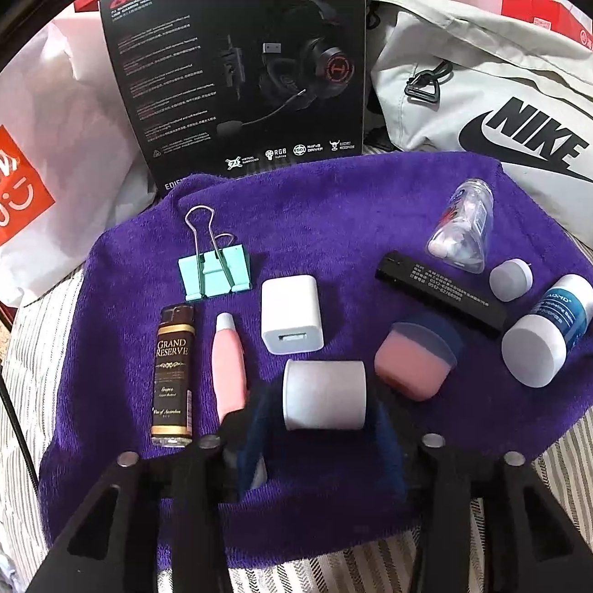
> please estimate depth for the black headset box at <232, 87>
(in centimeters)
roughly 16 cm
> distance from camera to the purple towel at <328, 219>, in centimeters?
roughly 19 cm
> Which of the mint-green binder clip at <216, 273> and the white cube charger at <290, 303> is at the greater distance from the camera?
the mint-green binder clip
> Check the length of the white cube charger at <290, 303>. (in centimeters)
roughly 4 cm
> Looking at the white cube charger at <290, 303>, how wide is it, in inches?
roughly 1 in
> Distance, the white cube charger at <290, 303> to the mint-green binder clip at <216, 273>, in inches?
roughly 2 in
